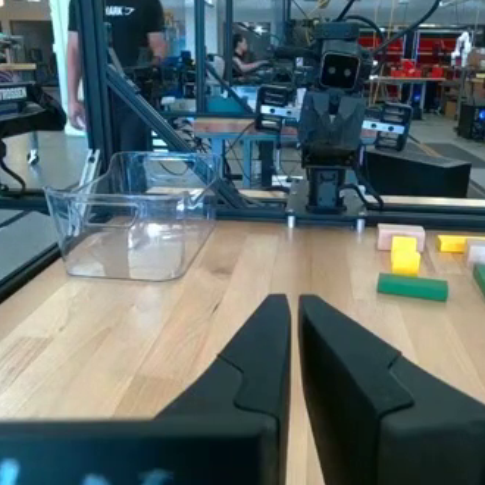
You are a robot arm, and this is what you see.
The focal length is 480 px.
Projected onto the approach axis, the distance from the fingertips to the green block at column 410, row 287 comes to 370 mm.
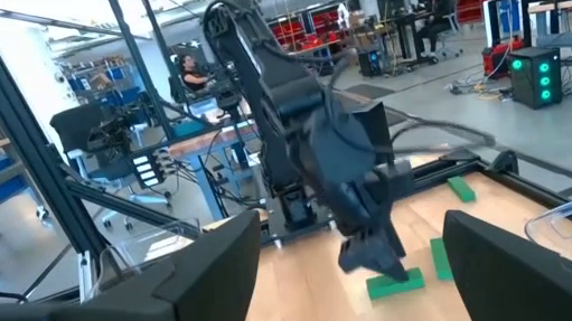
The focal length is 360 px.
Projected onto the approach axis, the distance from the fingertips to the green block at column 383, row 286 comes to 294 mm.
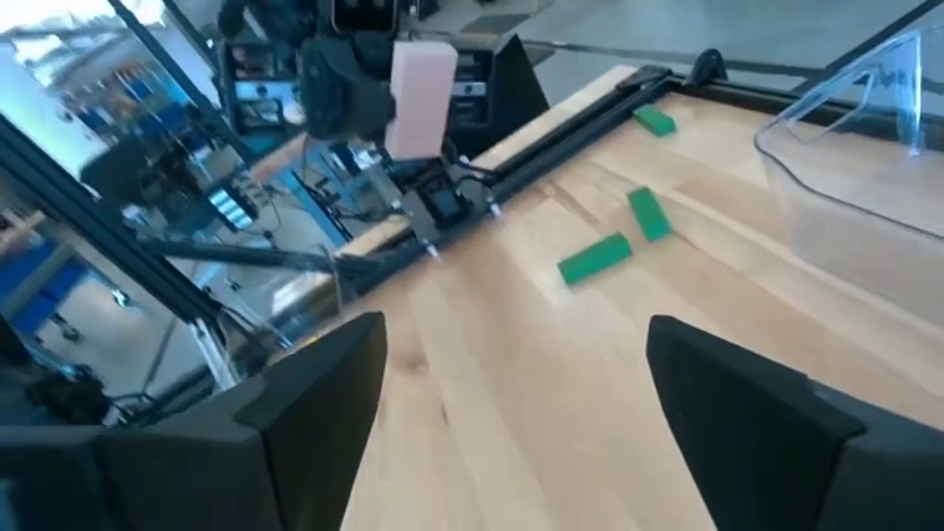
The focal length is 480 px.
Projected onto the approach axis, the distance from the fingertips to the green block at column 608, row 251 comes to 366 mm.
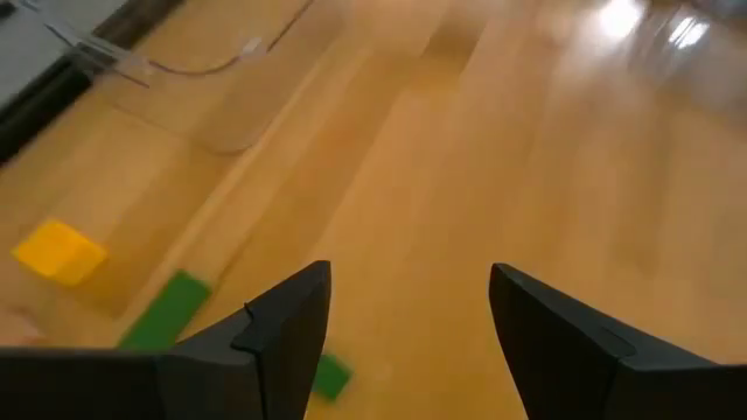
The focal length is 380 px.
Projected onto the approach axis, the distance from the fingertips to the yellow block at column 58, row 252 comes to 129 mm.
